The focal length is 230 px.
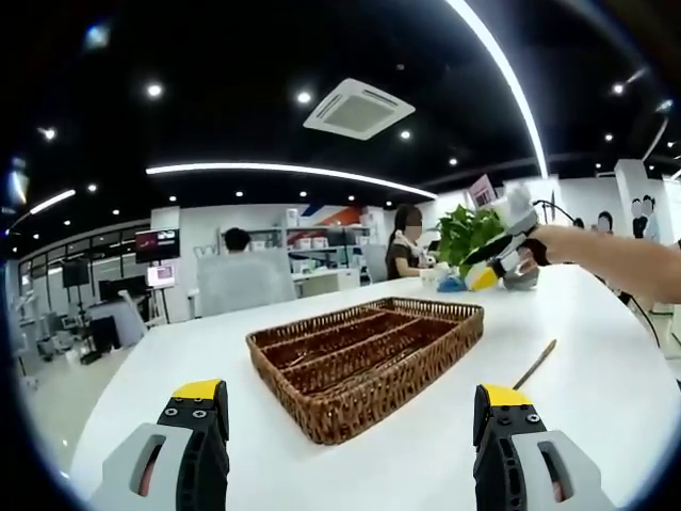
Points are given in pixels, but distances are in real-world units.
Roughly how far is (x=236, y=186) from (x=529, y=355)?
484.7 cm

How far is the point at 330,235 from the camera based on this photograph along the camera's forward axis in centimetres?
450.3

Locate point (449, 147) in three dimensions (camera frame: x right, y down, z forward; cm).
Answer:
(178.5, -186.2, 316.5)

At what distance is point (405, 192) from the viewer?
536.4cm

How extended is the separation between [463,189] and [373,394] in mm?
5539

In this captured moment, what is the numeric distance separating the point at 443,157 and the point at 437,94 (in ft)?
5.941

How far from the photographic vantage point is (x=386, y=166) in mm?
4059

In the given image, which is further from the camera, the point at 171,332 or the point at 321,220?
the point at 321,220

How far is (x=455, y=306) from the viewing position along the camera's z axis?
1.266 feet

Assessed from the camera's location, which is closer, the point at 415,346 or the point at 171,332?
the point at 415,346

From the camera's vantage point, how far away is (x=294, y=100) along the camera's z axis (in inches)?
80.50

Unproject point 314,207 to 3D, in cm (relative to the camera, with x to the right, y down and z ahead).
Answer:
(-63.0, -117.9, 542.4)

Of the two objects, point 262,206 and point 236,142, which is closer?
point 236,142

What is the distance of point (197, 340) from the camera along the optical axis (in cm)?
46.8

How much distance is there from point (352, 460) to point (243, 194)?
16.335 feet

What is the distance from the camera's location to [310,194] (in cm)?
522.4

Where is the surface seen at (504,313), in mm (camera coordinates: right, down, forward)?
(386, 127, 414)

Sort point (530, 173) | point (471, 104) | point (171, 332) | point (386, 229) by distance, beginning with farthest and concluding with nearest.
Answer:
point (386, 229), point (530, 173), point (471, 104), point (171, 332)

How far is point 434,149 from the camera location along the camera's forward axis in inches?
129.55

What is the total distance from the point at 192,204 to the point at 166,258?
2.350 meters

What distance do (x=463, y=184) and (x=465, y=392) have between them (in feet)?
17.357

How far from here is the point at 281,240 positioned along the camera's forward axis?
16.210 feet

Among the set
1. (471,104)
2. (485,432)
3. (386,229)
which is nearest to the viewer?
(485,432)
